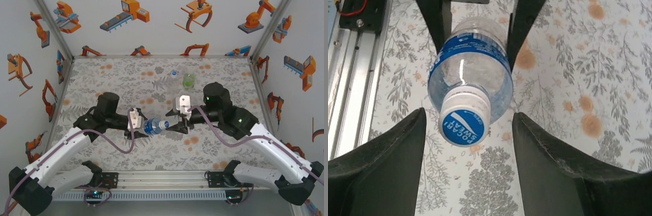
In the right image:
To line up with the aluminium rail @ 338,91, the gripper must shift left.
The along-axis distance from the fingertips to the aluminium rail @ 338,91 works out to 18.7 centimeters.
